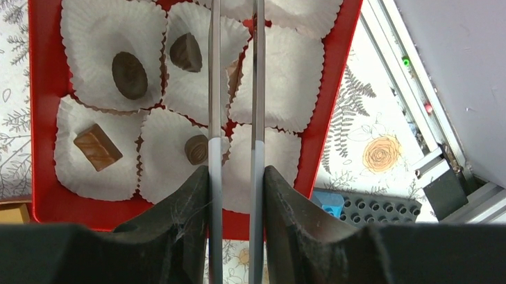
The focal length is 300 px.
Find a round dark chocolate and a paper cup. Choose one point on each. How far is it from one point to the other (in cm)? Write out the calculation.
Round dark chocolate: pixel (130, 76), depth ≈ 23.0 cm
Paper cup: pixel (111, 25), depth ≈ 22.5 cm
Gap across the image ≈ 4.0 cm
Depth gap = 23.0 - 22.5 = 0.5 cm
Total distance = √(gap across the image² + depth gap²) = √(4.0² + 0.5²) = 4.0 cm
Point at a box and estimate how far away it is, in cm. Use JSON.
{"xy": [60, 206], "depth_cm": 23.1}
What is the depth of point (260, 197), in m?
0.12
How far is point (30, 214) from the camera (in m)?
0.27
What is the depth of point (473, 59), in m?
0.27
